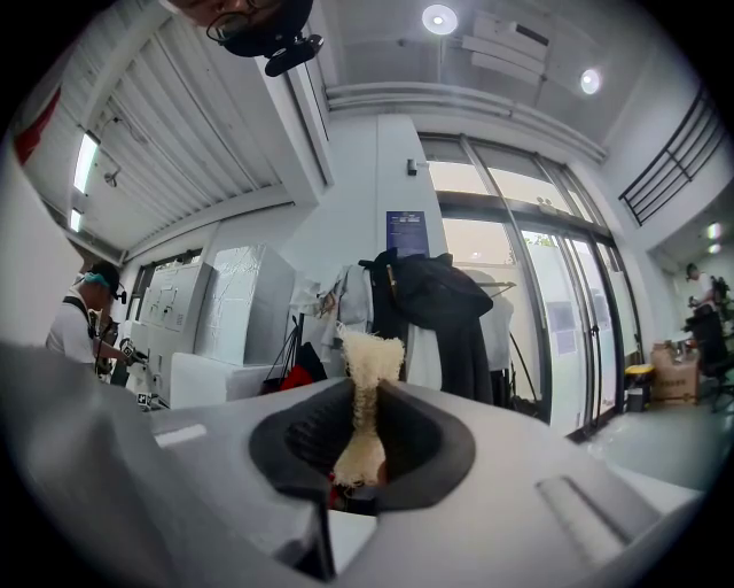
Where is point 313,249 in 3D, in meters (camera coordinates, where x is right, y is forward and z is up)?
(-0.439, 1.304, 0.346)

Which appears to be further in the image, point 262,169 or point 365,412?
point 262,169

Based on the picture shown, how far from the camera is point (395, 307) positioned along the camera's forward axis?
68.3 centimetres

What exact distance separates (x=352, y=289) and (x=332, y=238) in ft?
2.336

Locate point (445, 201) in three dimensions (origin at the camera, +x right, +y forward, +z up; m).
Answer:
(0.858, 1.710, 1.033)

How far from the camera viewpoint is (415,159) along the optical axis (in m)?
1.602

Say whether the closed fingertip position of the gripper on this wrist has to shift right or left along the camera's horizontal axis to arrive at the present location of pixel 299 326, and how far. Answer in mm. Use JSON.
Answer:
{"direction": "left", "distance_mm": 356}

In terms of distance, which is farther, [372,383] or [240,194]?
[240,194]

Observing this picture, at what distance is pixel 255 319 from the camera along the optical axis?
810mm

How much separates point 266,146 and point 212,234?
1.355 meters

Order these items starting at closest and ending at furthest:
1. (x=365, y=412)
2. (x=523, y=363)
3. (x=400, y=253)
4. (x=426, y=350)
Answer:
(x=365, y=412) → (x=426, y=350) → (x=523, y=363) → (x=400, y=253)

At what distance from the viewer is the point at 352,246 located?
49.93 inches

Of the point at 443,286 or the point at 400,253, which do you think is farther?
the point at 400,253

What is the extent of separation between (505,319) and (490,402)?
42.0 centimetres

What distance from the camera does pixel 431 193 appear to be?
1.382 meters

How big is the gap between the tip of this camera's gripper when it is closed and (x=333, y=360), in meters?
0.754

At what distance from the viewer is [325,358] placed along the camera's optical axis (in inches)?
26.86

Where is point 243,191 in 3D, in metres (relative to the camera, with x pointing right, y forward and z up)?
(-1.431, 1.537, 1.166)

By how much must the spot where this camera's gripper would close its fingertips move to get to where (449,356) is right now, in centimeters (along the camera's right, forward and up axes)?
(30.7, 48.7, -18.5)

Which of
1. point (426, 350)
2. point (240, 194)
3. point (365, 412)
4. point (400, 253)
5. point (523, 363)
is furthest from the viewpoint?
point (240, 194)

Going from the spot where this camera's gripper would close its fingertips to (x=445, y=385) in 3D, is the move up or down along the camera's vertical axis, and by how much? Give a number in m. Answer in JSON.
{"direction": "down", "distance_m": 0.297}

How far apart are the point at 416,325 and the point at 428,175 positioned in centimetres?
162.8

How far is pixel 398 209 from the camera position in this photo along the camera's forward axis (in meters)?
1.349

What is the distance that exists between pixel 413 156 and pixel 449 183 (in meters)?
0.668

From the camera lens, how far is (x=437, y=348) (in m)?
0.570

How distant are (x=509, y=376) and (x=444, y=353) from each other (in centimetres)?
48.3

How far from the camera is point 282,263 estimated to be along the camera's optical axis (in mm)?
1083
